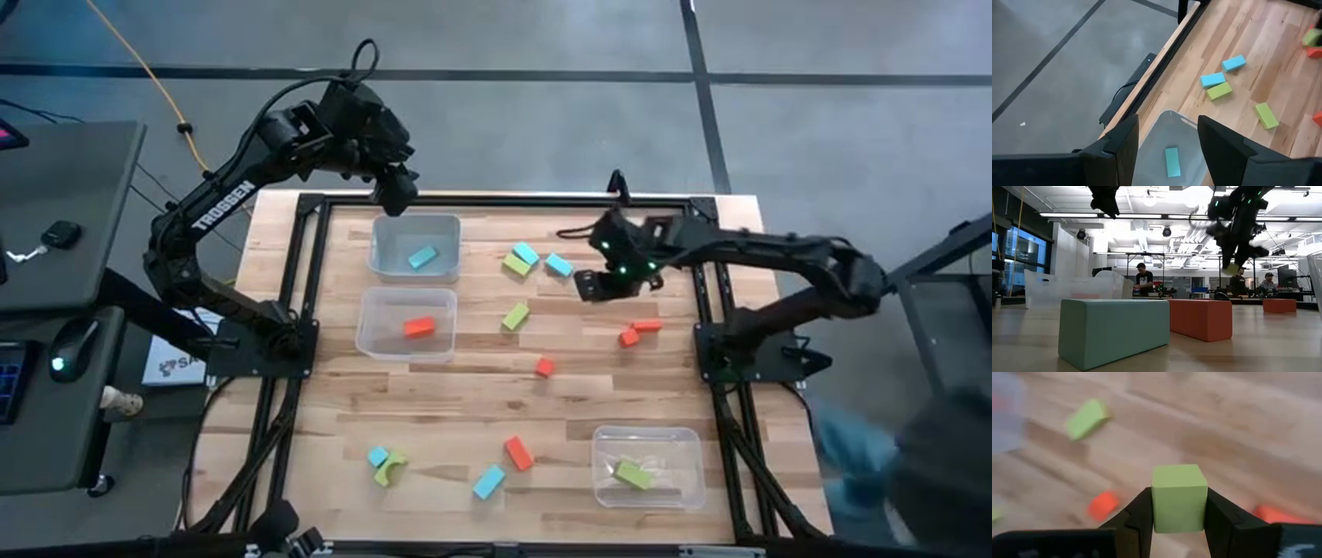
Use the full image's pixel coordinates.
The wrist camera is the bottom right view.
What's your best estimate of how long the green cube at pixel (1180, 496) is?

0.040 m

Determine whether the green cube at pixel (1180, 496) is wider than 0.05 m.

no

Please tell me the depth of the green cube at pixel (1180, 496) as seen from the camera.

0.086 m

